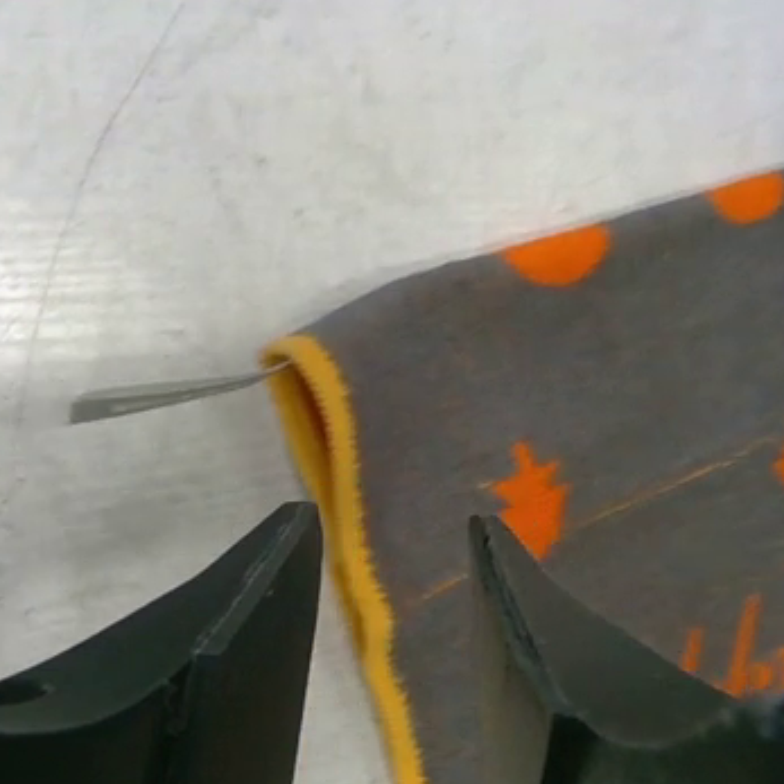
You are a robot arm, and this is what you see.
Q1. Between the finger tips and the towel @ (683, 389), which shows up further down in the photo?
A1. The finger tips

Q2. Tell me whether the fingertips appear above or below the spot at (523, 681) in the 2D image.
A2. Above

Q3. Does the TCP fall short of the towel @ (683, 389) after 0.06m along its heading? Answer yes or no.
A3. Yes

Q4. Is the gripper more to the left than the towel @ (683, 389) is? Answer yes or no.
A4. Yes

